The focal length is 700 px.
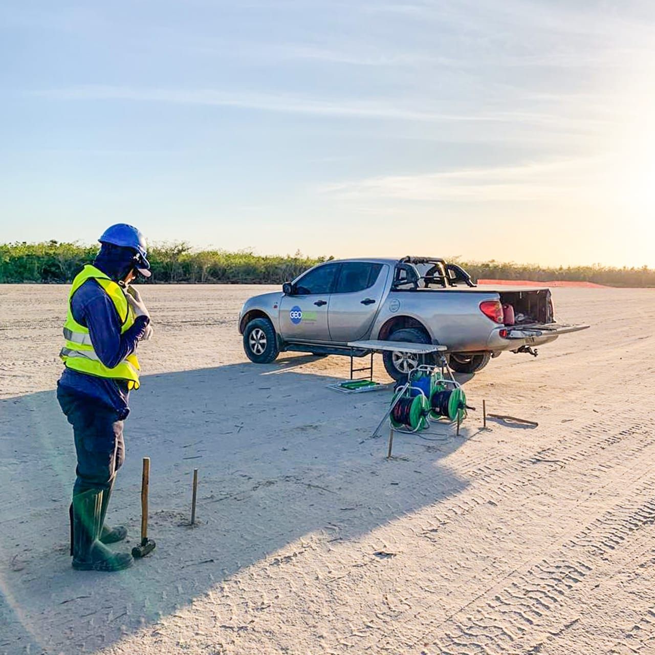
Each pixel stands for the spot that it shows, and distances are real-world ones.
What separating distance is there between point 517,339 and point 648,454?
10.5ft

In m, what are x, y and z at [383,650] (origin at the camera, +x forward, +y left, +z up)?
(3.40, -0.27, -1.56)

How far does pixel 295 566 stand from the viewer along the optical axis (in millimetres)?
4262

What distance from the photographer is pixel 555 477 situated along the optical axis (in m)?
6.18

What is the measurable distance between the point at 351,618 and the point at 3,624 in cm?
176

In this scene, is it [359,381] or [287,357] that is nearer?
[359,381]

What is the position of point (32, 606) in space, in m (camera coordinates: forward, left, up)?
(3.71, 1.56, -1.47)

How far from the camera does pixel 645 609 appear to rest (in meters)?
3.86

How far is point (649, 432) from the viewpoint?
25.7 ft

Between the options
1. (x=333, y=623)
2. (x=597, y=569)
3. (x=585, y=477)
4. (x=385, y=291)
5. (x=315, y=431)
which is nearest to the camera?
(x=333, y=623)

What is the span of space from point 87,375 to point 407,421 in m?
4.12

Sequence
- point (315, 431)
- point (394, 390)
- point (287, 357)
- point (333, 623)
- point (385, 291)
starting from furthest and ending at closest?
1. point (287, 357)
2. point (385, 291)
3. point (394, 390)
4. point (315, 431)
5. point (333, 623)

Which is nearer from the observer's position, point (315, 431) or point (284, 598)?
point (284, 598)

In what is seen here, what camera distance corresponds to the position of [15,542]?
450 centimetres

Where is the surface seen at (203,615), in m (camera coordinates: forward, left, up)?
(3.67, 0.65, -1.50)

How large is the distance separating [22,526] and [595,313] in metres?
25.8

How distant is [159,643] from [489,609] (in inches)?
68.5

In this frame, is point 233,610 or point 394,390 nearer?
point 233,610

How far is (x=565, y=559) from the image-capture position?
447cm

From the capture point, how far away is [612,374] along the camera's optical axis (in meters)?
12.1

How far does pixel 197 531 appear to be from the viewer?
4754 millimetres

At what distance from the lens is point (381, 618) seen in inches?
145

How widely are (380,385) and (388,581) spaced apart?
6397 mm
